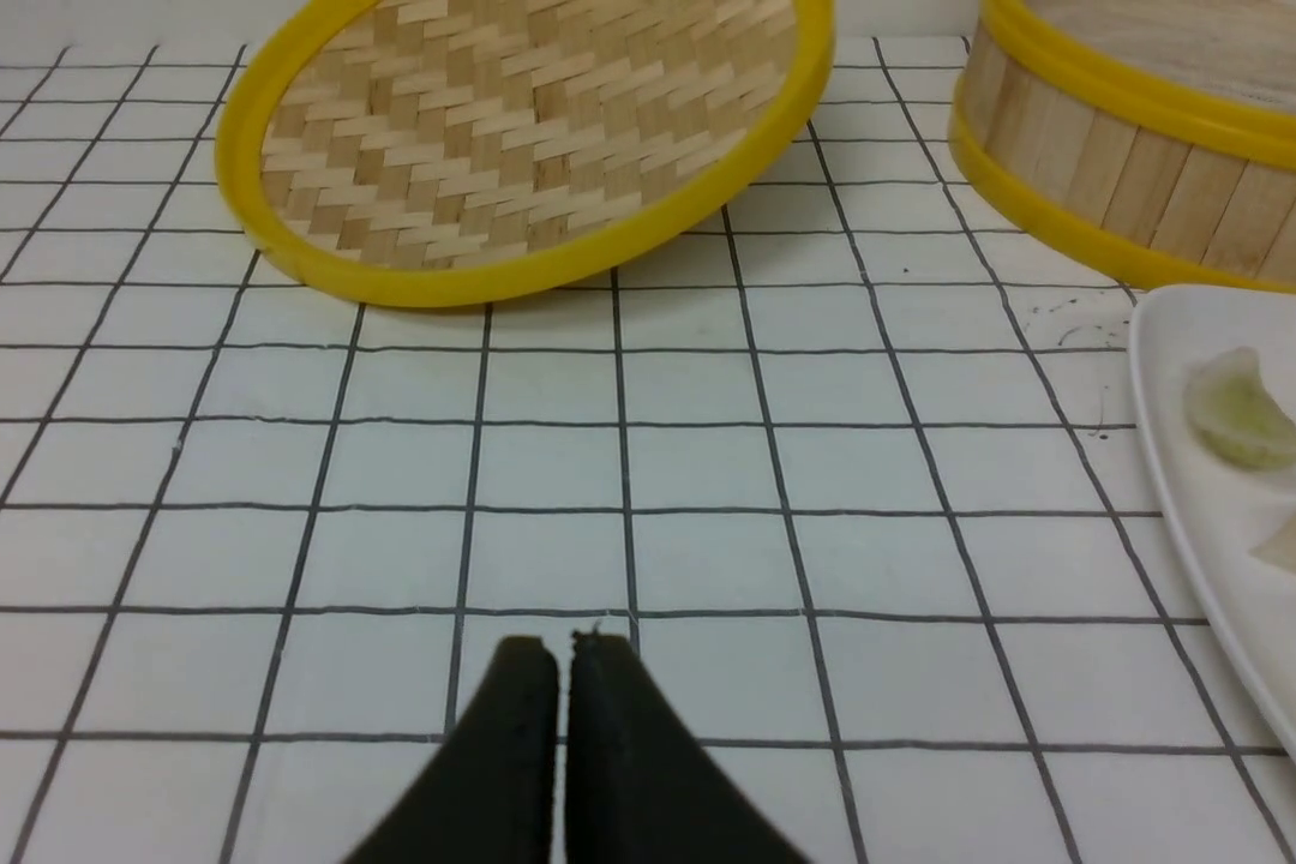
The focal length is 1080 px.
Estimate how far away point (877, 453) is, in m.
0.339
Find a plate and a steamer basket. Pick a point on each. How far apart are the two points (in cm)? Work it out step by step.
Plate: at (1227, 508), depth ~ 31.5 cm
Steamer basket: at (474, 145), depth ~ 43.3 cm
Offset across the image ~ 26.4 cm
Depth offset = 43.3 - 31.5 = 11.8 cm
Distance = sqrt(offset across the image**2 + depth offset**2) = sqrt(26.4**2 + 11.8**2) = 28.9 cm
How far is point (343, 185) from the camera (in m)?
0.423
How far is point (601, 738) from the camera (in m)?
0.092
